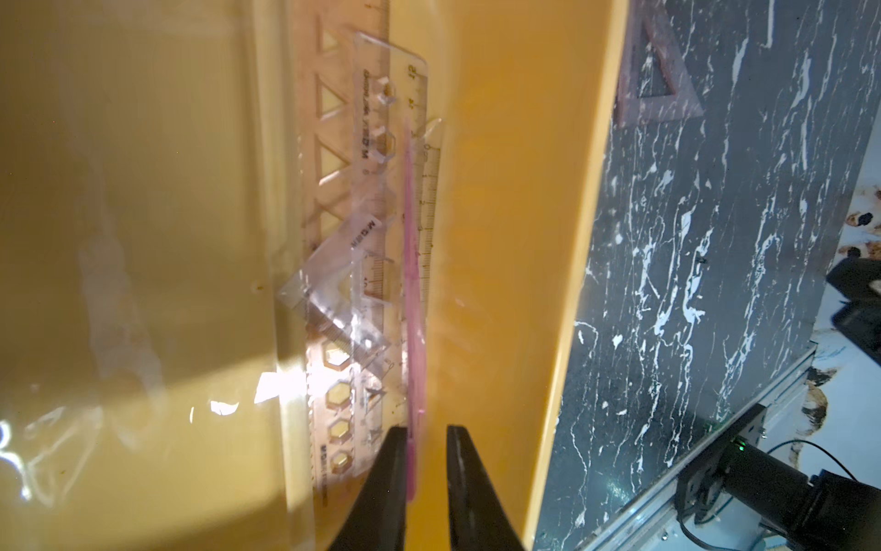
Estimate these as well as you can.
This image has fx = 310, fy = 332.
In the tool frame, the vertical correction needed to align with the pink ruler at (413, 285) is 2.4 cm up.
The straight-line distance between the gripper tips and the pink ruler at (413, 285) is 5.6 cm.
